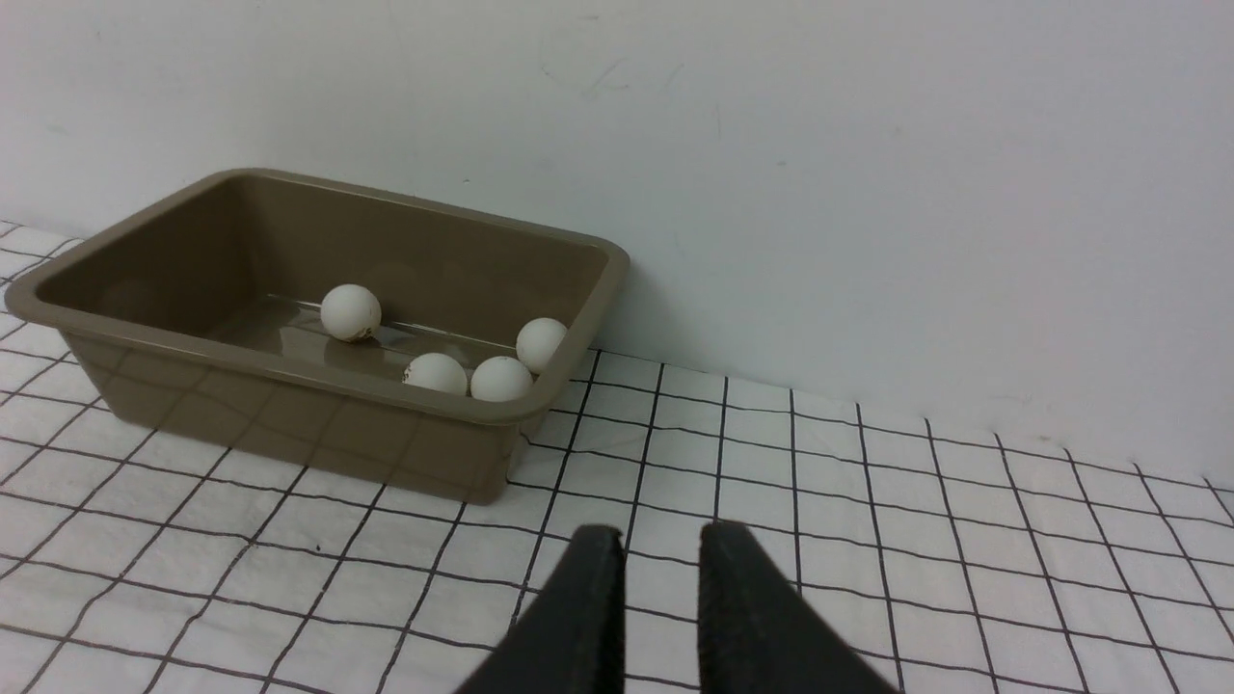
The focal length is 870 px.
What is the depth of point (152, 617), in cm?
41.2
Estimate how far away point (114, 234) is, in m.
0.537
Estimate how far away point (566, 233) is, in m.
0.617
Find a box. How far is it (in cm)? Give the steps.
Position in the image: (289, 423)
Edge pixels: (42, 264), (570, 378)
Span in the image = sqrt((570 - 42)^2 + (378 - 264)^2) = 540 px
Physical span: about 31.0 cm
Distance from the camera = focal length * physical span / span in the image = 870 * 31.0 / 540 = 49.9 cm
